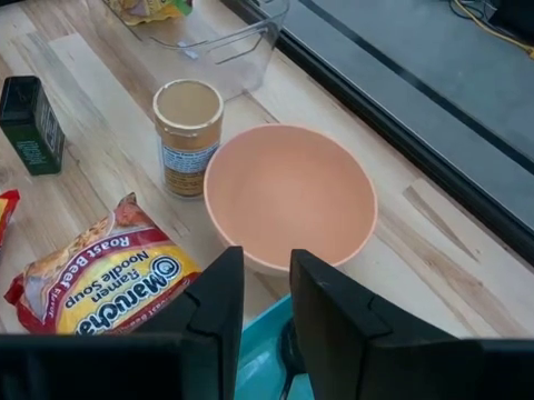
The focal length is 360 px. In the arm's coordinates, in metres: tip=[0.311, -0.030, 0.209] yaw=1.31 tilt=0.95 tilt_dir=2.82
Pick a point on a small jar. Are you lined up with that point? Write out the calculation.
Small jar: pixel (188, 136)
Where the gripper would land if lowered vertically: (224, 374)
Gap right in the picture ≈ -0.039 m
Gap up in the picture ≈ 0.157 m
Picture right, in the arm's axes = (cos(yaw), sin(yaw)) = (cos(1.31), sin(1.31)) = (0.258, 0.966)
Picture up, in the arm's axes = (-sin(yaw), cos(yaw)) = (-0.966, 0.258)
Move = gap right · picture right + gap up · picture up = -0.039 · (0.258, 0.966) + 0.157 · (-0.966, 0.258) = (-0.162, 0.003) m
Target = tip + move = (0.311, -0.030) + (-0.162, 0.003) = (0.149, -0.027) m
Distance to move = √((-0.162)² + 0.003²) = 0.162 m
Lined up (within 0.02 m)? 0.162 ≥ 0.02, so no
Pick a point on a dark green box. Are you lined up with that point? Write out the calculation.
Dark green box: pixel (31, 123)
Where the gripper would land if lowered vertically: (224, 374)
Gap right in the picture ≈ -0.179 m
Gap up in the picture ≈ 0.184 m
Picture right, in the arm's axes = (cos(yaw), sin(yaw)) = (cos(1.31), sin(1.31)) = (0.258, 0.966)
Picture up, in the arm's axes = (-sin(yaw), cos(yaw)) = (-0.966, 0.258)
Move = gap right · picture right + gap up · picture up = -0.179 · (0.258, 0.966) + 0.184 · (-0.966, 0.258) = (-0.224, -0.125) m
Target = tip + move = (0.311, -0.030) + (-0.224, -0.125) = (0.087, -0.155) m
Distance to move = √((-0.224)² + (-0.125)²) = 0.257 m
Lined up (within 0.02 m)? 0.257 ≥ 0.02, so no
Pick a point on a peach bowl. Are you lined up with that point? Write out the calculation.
Peach bowl: pixel (289, 196)
Where the gripper would land if lowered vertically: (224, 374)
Gap right in the picture ≈ 0.061 m
Gap up in the picture ≈ 0.165 m
Picture right, in the arm's axes = (cos(yaw), sin(yaw)) = (cos(1.31), sin(1.31)) = (0.258, 0.966)
Picture up, in the arm's axes = (-sin(yaw), cos(yaw)) = (-0.966, 0.258)
Move = gap right · picture right + gap up · picture up = 0.061 · (0.258, 0.966) + 0.165 · (-0.966, 0.258) = (-0.144, 0.101) m
Target = tip + move = (0.311, -0.030) + (-0.144, 0.101) = (0.167, 0.071) m
Distance to move = √((-0.144)² + 0.101²) = 0.176 m
Lined up (within 0.02 m)? 0.176 ≥ 0.02, so no
